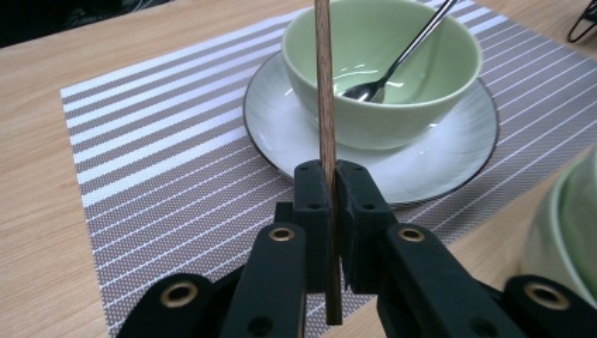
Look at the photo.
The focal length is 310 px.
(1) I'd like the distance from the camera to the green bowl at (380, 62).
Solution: 24.5 cm.
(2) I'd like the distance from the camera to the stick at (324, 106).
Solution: 11.0 cm.
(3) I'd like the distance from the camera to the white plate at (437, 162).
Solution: 21.3 cm.
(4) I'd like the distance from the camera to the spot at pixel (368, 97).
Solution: 22.0 cm.
